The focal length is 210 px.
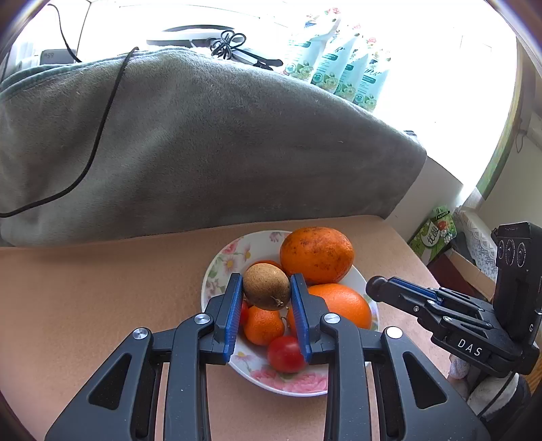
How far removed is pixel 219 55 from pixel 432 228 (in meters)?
0.788

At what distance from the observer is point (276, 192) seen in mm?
239

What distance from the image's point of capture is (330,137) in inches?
8.29

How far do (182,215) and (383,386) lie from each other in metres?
0.204

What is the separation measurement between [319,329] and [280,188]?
0.596 ft

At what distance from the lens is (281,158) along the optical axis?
8.03 inches

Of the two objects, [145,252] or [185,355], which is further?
[145,252]

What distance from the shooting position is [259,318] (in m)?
0.150

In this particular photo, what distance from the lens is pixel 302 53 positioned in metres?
0.282

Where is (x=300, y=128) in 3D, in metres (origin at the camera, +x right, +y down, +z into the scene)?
(0.033, -0.095, 0.188)

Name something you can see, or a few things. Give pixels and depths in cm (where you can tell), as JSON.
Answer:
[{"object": "grey blanket", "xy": [203, 142], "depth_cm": 15.2}, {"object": "brown round fruit", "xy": [267, 287], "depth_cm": 10.7}, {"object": "black cable", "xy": [99, 135]}, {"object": "floral white plate", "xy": [220, 261], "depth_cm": 19.0}]

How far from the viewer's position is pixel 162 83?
0.116m

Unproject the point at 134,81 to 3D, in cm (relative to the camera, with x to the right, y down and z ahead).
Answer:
(-10.1, -10.9, 10.5)

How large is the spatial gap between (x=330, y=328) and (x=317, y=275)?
101mm

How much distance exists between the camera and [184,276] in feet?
0.628

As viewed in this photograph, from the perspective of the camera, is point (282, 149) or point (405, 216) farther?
point (405, 216)

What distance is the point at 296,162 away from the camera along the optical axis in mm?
217
